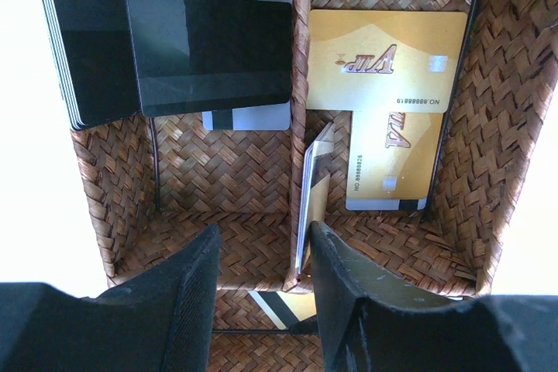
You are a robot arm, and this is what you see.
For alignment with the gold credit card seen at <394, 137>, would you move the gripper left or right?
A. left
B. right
B
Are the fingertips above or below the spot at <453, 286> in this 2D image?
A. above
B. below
A
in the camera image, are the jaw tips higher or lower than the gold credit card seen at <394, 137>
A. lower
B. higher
A
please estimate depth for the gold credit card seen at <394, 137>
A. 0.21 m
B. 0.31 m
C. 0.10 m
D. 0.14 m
A
